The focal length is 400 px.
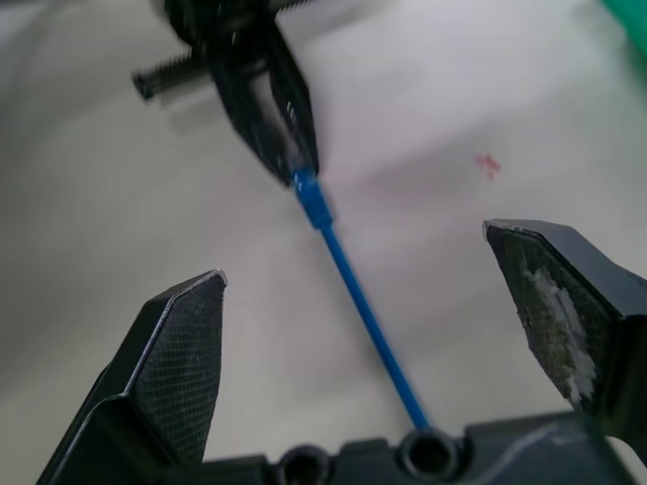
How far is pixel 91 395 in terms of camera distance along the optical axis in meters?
0.061

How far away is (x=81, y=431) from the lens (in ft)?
0.184

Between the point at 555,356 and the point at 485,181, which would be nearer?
the point at 555,356

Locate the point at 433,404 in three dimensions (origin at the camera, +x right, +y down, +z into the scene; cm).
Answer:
(4.0, 5.7, 13.9)

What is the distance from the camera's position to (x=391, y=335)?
5.87 inches

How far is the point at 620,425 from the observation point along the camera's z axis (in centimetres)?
6.3

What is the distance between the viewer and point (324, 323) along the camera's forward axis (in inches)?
6.29

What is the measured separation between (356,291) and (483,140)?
0.315 ft

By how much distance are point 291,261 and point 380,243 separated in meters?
0.039

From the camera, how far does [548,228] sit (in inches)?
3.19

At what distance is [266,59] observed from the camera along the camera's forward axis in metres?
0.192

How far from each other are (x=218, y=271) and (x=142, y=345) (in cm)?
3.7

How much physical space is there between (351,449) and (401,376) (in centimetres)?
8.7

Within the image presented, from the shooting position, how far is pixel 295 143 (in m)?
0.178

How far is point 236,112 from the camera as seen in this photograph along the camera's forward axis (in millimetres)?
182

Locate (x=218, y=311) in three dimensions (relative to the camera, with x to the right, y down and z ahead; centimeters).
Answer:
(-2.5, 1.7, 10.0)

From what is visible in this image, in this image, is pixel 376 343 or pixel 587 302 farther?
pixel 376 343

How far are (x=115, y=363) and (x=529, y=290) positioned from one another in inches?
3.16

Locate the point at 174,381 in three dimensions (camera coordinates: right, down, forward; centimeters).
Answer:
(-2.6, 2.5, 7.1)

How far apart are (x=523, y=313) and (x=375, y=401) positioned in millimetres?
78

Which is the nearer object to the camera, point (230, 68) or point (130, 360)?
point (130, 360)
